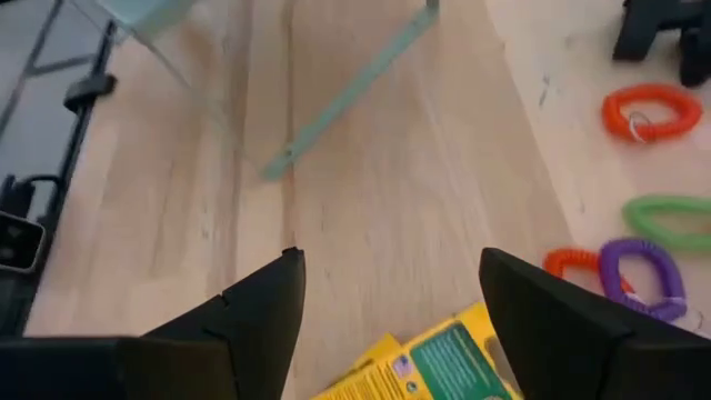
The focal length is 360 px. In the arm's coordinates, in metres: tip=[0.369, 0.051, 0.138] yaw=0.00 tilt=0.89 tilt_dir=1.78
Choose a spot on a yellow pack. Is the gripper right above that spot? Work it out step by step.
Yellow pack: pixel (436, 368)
Where the gripper would land: (428, 332)
Gap right in the picture ≈ 0.004 m
Gap up in the picture ≈ -0.022 m
Picture right, in the arm's axes = (cos(yaw), sin(yaw)) = (cos(0.00), sin(0.00)) = (1.000, 0.000)
Picture up, in the arm's axes = (-sin(yaw), cos(yaw)) = (0.000, 1.000)
Move = gap right × picture right + gap up × picture up = 0.004 × (1.000, 0.000) + (-0.022) × (0.000, 1.000) = (0.004, -0.022) m
Target = tip + move = (0.369, 0.051) + (0.004, -0.022) = (0.373, 0.029) m
Distance to move = √(0.004² + (-0.022)²) = 0.022 m
Lined up (within 0.02 m)? 0.022 ≥ 0.02, so no
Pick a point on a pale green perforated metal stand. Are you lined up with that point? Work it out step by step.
Pale green perforated metal stand: pixel (312, 131)
Where the gripper would land: (428, 332)
Gap right in the picture ≈ -0.080 m
Gap up in the picture ≈ 0.163 m
Picture right, in the arm's axes = (cos(yaw), sin(yaw)) = (cos(0.00), sin(0.00)) = (1.000, 0.000)
Picture up, in the arm's axes = (-sin(yaw), cos(yaw)) = (0.000, 1.000)
Move = gap right × picture right + gap up × picture up = -0.080 × (1.000, 0.000) + 0.163 × (0.000, 1.000) = (-0.080, 0.163) m
Target = tip + move = (0.369, 0.051) + (-0.080, 0.163) = (0.289, 0.214) m
Distance to move = √((-0.080)² + 0.163²) = 0.182 m
Lined up (within 0.02 m)? 0.182 ≥ 0.02, so no
